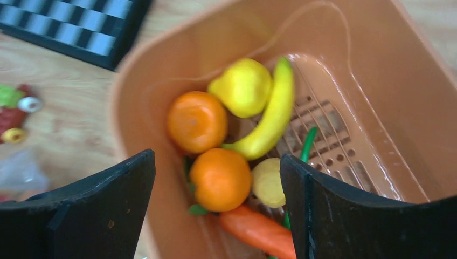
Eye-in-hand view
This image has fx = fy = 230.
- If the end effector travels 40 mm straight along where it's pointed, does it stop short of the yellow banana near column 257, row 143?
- Yep
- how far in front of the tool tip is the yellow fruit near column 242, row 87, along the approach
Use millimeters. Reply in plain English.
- To be level with the yellow fruit near column 242, row 87, the gripper must still advance 137 mm.
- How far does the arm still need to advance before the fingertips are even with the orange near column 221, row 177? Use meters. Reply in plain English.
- The orange near column 221, row 177 lies ahead of the gripper tips, along the gripper axis, by 0.042 m.
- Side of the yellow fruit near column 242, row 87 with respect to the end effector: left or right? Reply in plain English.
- To center on the yellow fruit near column 242, row 87, the arm must translate right.
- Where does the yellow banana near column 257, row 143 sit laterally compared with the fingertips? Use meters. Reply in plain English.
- To line the gripper up with the yellow banana near column 257, row 143, it needs to move 0.045 m right.
